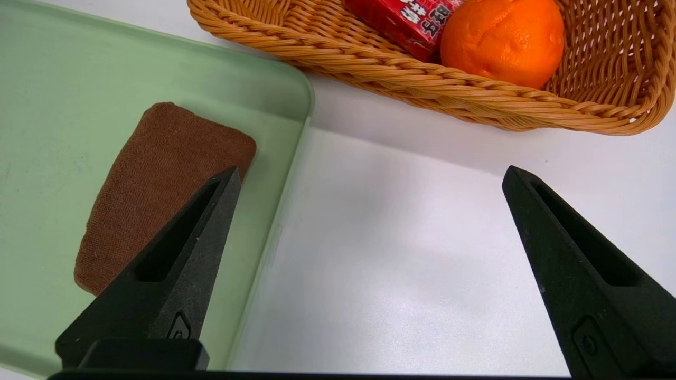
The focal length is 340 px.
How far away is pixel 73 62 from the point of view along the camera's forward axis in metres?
0.294

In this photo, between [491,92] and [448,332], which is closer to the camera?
[491,92]

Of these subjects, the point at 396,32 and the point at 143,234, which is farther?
the point at 396,32

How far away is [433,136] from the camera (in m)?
0.283

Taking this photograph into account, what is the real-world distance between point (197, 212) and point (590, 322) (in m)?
0.098

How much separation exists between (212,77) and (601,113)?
0.919ft

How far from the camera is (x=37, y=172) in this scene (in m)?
0.270

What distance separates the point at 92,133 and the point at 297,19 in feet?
0.638

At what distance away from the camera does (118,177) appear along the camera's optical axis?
20.8 centimetres

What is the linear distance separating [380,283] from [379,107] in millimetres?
143

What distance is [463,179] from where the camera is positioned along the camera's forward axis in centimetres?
27.4

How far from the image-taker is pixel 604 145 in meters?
0.283

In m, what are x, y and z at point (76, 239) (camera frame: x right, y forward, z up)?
(-0.201, 0.258, -0.036)

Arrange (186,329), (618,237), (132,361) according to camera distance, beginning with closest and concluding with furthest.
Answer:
(132,361), (186,329), (618,237)

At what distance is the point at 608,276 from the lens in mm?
78

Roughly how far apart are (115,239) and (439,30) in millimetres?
264

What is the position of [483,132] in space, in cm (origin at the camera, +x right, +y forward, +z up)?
(11.9, 28.4, 5.0)

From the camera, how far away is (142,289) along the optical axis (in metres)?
0.070

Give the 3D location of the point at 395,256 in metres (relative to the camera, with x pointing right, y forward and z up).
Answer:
(0.041, 0.260, -0.048)

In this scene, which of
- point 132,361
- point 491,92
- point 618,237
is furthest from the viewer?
point 618,237

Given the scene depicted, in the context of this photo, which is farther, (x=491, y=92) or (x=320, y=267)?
(x=320, y=267)

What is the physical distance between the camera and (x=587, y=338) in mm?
74

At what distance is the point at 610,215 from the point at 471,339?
0.493 ft
